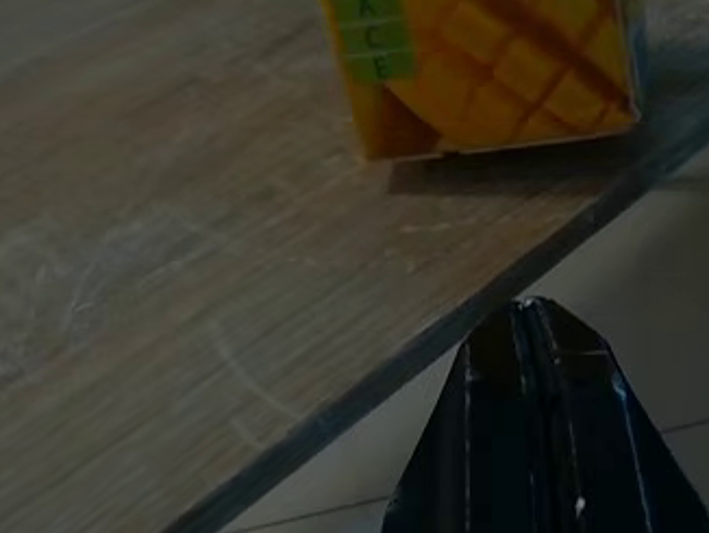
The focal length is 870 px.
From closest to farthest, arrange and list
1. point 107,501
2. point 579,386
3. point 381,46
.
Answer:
point 579,386
point 107,501
point 381,46

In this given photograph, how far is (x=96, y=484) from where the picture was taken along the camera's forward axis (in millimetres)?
165

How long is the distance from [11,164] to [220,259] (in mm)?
108

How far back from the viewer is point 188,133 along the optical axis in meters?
0.274

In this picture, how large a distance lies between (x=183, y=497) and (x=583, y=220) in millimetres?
104

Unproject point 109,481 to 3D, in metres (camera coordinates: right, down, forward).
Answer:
(-0.044, 0.039, 0.165)

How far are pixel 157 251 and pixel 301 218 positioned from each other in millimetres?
37

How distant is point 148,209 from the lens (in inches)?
9.49

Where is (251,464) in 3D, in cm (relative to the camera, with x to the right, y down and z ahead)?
(-1.8, 3.5, 16.1)

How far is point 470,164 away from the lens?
0.221 m

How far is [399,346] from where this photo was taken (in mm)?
175

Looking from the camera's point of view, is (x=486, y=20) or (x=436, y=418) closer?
(x=436, y=418)

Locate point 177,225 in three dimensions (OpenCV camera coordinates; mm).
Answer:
(-45, -11, 231)

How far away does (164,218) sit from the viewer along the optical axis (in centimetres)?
23.6

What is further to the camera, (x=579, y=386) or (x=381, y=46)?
(x=381, y=46)

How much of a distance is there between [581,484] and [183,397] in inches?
4.71

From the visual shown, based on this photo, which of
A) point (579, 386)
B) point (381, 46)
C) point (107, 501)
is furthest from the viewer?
point (381, 46)

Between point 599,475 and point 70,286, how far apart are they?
0.570ft

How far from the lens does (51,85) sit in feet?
1.092

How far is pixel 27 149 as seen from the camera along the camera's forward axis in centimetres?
29.2

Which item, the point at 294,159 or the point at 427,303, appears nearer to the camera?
the point at 427,303

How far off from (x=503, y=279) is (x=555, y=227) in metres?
0.019

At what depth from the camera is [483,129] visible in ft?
0.684
